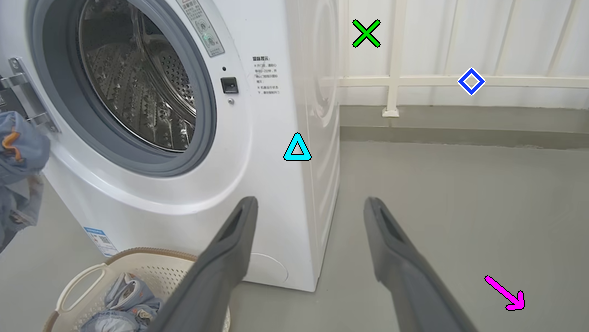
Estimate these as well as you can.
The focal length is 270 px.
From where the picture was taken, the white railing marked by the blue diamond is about 102.2 centimeters away.
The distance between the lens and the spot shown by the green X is 106.5 centimeters.
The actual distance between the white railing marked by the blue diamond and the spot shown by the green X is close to 45.0 centimeters.
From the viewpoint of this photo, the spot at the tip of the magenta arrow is 51.2 centimeters away.
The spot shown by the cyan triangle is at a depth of 37.2 centimeters.
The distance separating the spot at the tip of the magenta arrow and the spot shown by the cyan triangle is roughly 55.4 centimeters.
